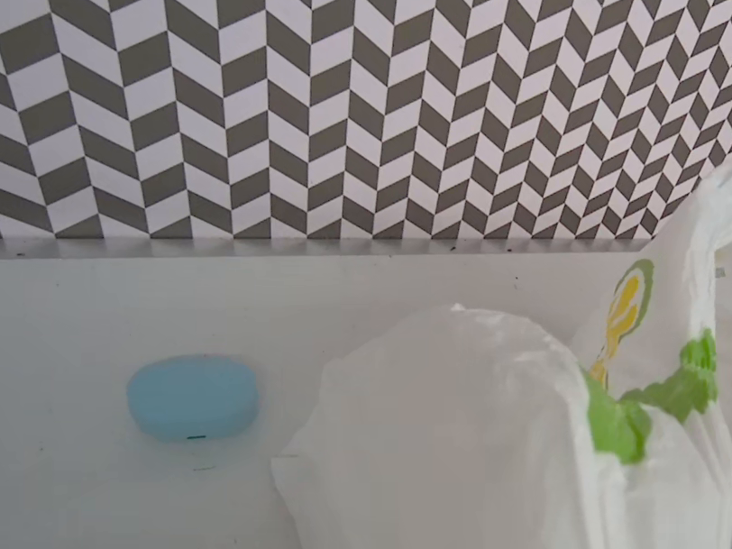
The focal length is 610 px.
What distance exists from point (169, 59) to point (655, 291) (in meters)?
0.378

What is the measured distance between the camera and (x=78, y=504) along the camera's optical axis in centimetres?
35.7

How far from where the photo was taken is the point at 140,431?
0.389 metres

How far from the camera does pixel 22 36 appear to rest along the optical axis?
42.8cm

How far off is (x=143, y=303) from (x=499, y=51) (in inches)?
11.33

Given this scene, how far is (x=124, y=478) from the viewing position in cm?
36.7

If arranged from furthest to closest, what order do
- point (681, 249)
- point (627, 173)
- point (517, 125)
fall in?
1. point (627, 173)
2. point (517, 125)
3. point (681, 249)

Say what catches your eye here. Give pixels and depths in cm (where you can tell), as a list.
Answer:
- light-blue blob (190, 396): 38.7 cm
- film (520, 540)

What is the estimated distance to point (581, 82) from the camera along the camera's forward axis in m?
0.482

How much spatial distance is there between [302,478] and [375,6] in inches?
10.94

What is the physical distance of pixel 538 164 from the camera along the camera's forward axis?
1.728 ft

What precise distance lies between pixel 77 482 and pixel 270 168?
0.226 m

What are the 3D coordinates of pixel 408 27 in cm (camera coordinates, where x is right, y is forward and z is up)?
(3.4, 44.1, 15.2)

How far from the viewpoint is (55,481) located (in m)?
0.365

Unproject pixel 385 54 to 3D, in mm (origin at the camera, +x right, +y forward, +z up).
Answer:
(20, 450, 137)

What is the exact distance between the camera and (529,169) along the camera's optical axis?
528 mm

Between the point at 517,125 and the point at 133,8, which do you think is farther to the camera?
the point at 517,125

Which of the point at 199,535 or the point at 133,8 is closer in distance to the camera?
the point at 199,535
